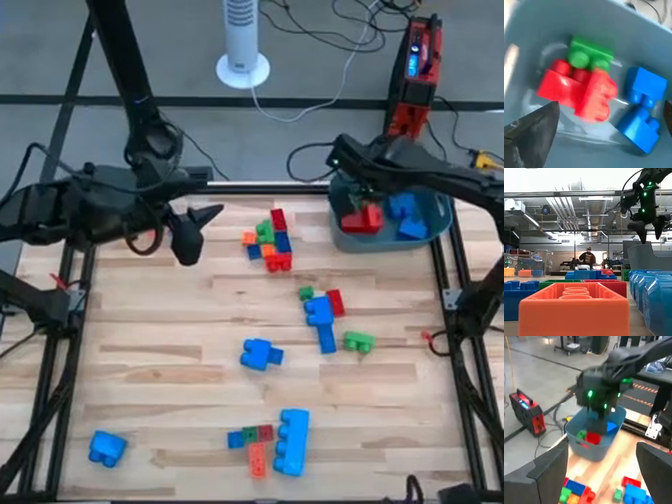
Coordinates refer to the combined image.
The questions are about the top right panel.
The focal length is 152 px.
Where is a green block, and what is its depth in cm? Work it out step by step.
Location: (589, 52)
Opposite edges: (569, 48), (610, 63)
Span in pixels = √((610 − 569)² + (63 − 48)²) = 44 px
True span ≈ 6.6 cm
Depth = focal length × true span / span in pixels = 152 × 6.6 / 44 = 22.8 cm
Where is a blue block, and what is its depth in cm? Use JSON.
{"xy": [642, 102], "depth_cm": 26.2}
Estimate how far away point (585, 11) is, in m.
0.150
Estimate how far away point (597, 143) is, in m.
0.258
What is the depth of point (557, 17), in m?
0.156
